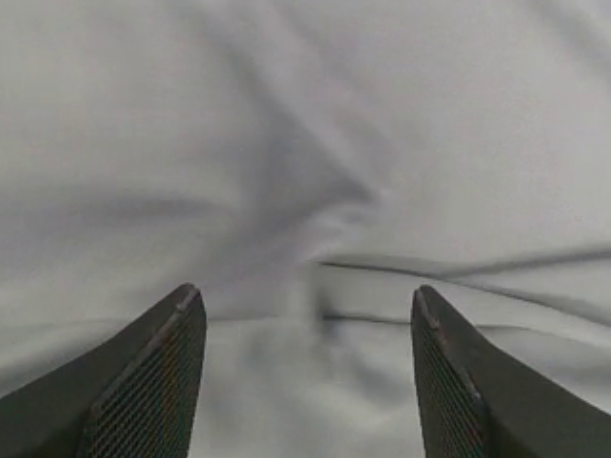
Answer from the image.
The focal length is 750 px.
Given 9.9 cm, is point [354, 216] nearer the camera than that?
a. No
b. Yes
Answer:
a
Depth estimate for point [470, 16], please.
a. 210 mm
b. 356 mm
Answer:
a
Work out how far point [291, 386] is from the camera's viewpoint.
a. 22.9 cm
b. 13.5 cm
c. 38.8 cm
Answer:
a
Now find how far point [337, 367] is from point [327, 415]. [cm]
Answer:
1.6 cm
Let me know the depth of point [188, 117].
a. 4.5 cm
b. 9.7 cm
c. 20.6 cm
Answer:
c
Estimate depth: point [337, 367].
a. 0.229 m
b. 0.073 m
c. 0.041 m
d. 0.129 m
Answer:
a
